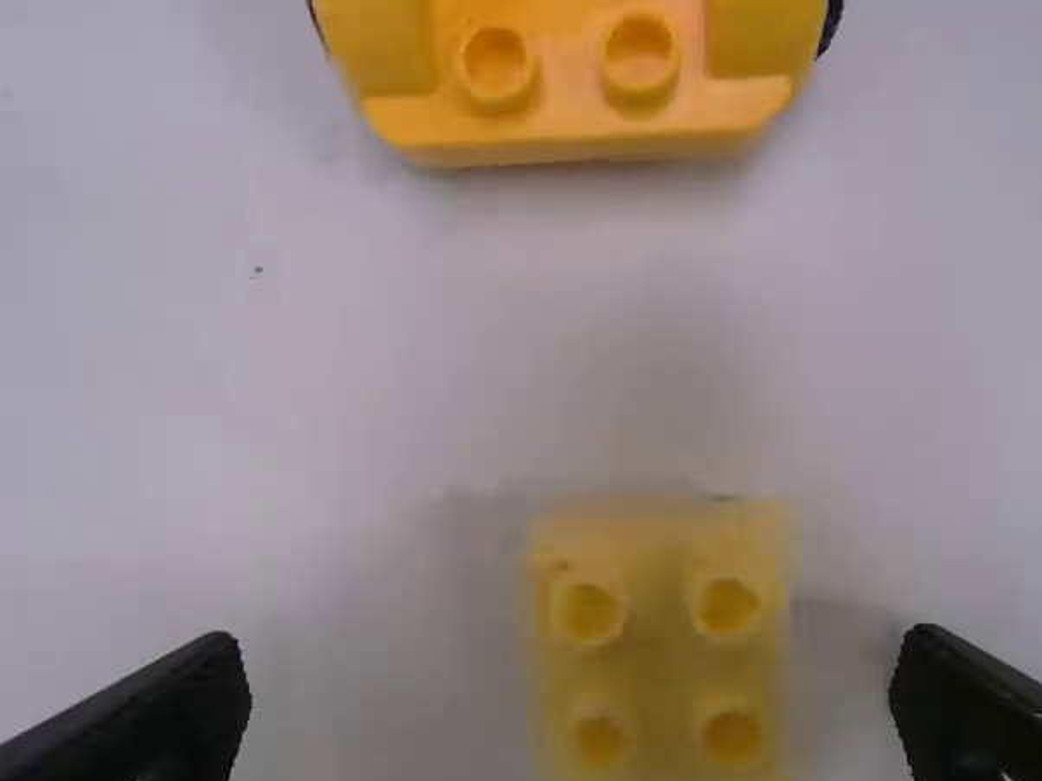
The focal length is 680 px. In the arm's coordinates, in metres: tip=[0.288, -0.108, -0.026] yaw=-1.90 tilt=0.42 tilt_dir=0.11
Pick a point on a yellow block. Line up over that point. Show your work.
Yellow block: at (463, 82)
Going straight down, the gripper lands at: (572, 667)
Offset right in the picture ≈ -0.010 m
Offset up in the picture ≈ 0.075 m
Picture right, in the arm's axes = (cos(yaw), sin(yaw)) = (cos(-1.90), sin(-1.90)) = (-0.323, -0.946)
Picture up, in the arm's axes = (-sin(yaw), cos(yaw)) = (0.946, -0.323)
Move = offset right · picture right + offset up · picture up = -0.010 · (-0.323, -0.946) + 0.075 · (0.946, -0.323) = (0.074, -0.015) m
New position = tip + move = (0.288, -0.108) + (0.074, -0.015) = (0.362, -0.123) m
Distance to move = √(0.074² + (-0.015)²) = 0.076 m
Lined up already (within 0.02 m)? 0.076 ≥ 0.02, so no
